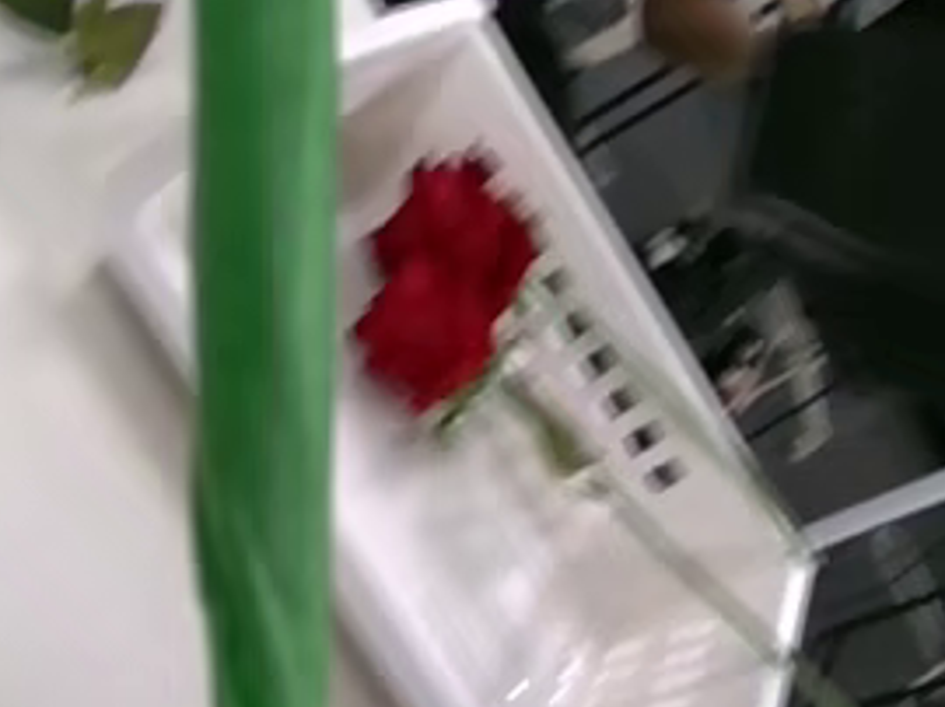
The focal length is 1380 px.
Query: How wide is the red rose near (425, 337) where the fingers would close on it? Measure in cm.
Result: 6.2 cm.
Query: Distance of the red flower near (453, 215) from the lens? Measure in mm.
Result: 687 mm.
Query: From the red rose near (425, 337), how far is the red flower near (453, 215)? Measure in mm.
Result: 71 mm.
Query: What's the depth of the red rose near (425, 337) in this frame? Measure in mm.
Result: 661 mm.
